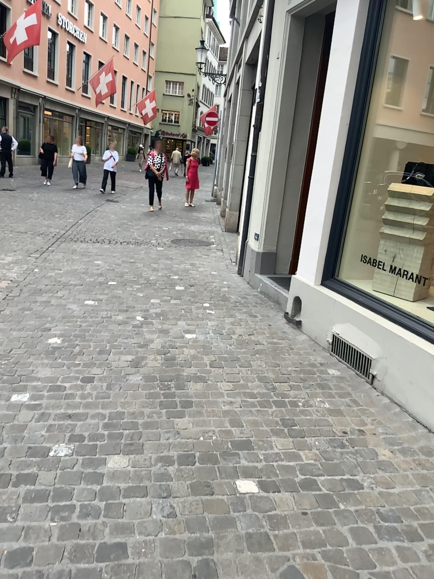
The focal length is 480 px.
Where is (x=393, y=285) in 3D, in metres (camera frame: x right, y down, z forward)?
(1.33, 0.01, 3.62)

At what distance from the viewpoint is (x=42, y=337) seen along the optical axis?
3514 mm

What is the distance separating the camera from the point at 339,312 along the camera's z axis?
140 inches

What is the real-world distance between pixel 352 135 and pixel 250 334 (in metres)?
1.73

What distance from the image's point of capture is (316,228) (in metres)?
3.87

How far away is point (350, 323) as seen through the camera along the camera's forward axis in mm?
3393

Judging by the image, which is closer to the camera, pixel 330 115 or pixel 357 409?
pixel 357 409

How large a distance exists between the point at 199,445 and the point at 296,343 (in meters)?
1.63

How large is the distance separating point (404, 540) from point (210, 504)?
0.76 m

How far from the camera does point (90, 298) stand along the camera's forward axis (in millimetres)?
4496

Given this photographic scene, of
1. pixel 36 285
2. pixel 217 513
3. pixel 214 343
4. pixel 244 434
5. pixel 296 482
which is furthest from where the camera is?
pixel 36 285

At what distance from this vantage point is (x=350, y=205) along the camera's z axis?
3830 mm

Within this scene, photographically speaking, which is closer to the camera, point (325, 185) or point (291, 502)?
point (291, 502)

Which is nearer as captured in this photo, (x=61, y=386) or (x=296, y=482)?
(x=296, y=482)

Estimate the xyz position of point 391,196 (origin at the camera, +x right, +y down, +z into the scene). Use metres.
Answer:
(1.27, -0.63, 3.49)

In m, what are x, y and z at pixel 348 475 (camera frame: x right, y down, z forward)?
(0.60, 0.88, 2.20)

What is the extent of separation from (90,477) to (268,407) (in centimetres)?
111

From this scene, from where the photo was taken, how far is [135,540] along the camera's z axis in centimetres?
173

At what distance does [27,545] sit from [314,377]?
201 cm

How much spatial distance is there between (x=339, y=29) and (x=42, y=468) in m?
3.51

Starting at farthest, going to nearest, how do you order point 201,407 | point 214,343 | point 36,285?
point 36,285, point 214,343, point 201,407

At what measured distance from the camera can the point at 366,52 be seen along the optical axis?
139 inches

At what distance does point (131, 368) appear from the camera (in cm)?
313
